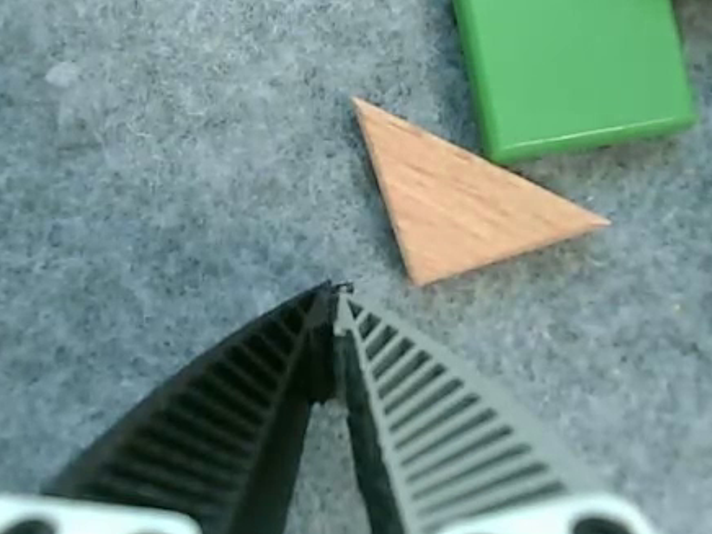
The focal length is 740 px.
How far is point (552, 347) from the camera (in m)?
0.132
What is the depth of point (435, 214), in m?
0.126
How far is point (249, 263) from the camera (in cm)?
13.6
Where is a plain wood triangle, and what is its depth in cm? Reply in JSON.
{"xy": [462, 213], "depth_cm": 12.6}
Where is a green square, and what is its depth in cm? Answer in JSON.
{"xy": [567, 28], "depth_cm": 12.7}
